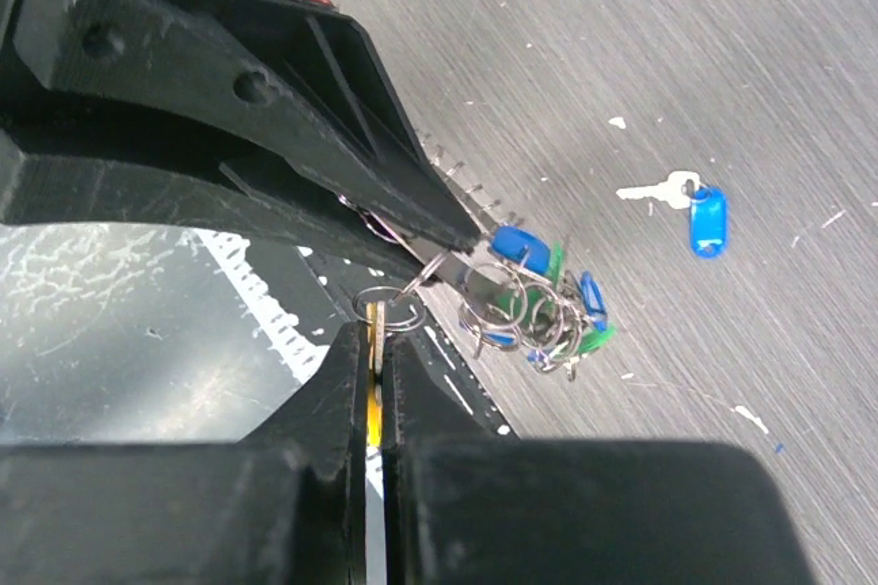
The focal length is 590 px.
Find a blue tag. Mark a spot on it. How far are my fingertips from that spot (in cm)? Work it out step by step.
Where the fingertips would meet: pixel (378, 338), depth ≈ 14.9 cm
Blue tag: pixel (707, 212), depth ≈ 40.3 cm
Forward = object depth - fingertip depth = 40.3 - 14.9 = 25.4 cm
Right of the fingertips ≈ 22.2 cm
Down from the fingertips ≈ -5.6 cm
Straight-line distance = √(forward² + right² + down²) = √(25.4² + 22.2² + (-5.6)²) = 34.2 cm
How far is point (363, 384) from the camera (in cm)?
10.1
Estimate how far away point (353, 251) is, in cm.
16.8
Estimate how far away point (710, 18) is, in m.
0.39
